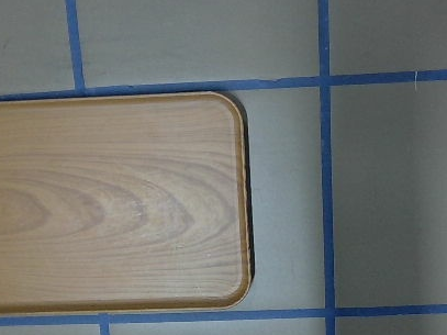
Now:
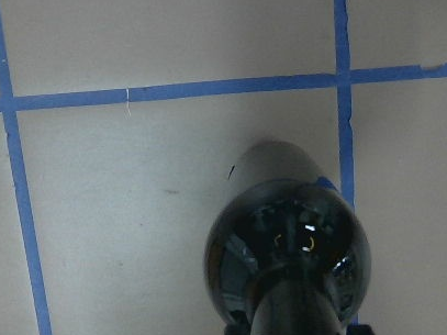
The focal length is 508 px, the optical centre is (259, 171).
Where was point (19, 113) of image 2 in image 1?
[332, 88]
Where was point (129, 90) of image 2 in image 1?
[417, 72]
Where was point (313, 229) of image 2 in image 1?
out of view
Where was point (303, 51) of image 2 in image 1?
out of view
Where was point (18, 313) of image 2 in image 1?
[309, 241]
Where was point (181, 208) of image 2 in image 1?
[446, 162]
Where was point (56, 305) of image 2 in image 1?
[340, 236]
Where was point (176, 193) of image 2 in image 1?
[443, 151]
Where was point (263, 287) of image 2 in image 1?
out of view
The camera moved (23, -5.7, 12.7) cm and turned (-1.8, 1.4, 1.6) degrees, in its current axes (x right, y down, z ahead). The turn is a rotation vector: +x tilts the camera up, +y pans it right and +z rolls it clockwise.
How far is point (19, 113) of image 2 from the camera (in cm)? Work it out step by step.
Match in image 1: (332, 88)
Lens distortion: small
Without the rotation = (332, 88) rotated by (1.8, -1.4, -1.6) degrees = (317, 70)
Shift in x = 317 - 19 = 298 px
Pixels from centre = 317 - 259 = 58 px
Depth = (focal length · move right - pixels from centre · move ahead) / shift = (508 · 23 - 58 · 12.7) / 298 = (11684 - 736.6) / 298 = 10947.4 / 298 = 36.7 cm
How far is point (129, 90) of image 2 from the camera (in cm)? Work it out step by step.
Match in image 1: (417, 72)
Lens distortion: small
Without the rotation = (417, 72) rotated by (1.8, -1.4, -1.6) degrees = (401, 52)
Shift in x = 401 - 129 = 272 px
Pixels from centre = 401 - 259 = 142 px
Depth = (focal length · move right - pixels from centre · move ahead) / shift = (508 · 23 - 142 · 12.7) / 272 = (11684 - 1803.4) / 272 = 9880.6 / 272 = 36.3 cm
